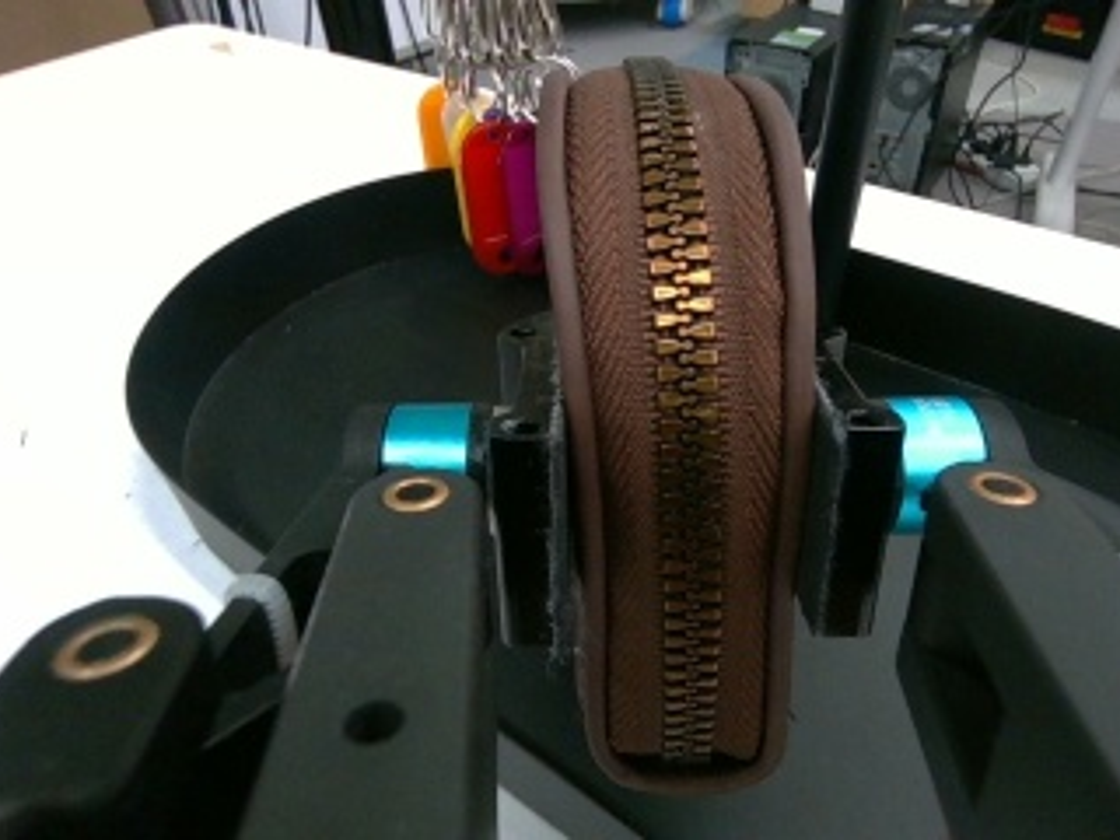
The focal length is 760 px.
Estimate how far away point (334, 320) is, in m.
0.23
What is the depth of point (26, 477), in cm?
19.3
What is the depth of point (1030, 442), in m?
0.18
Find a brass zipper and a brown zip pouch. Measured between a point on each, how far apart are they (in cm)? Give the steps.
Brass zipper: at (680, 253), depth ≈ 8.4 cm
Brown zip pouch: at (670, 152), depth ≈ 8.7 cm
Offset in the image plane ≈ 1.2 cm
Depth offset = 8.7 - 8.4 = 0.3 cm
Distance = √(offset in the image plane² + depth offset²) = √(1.2² + 0.3²) = 1.2 cm
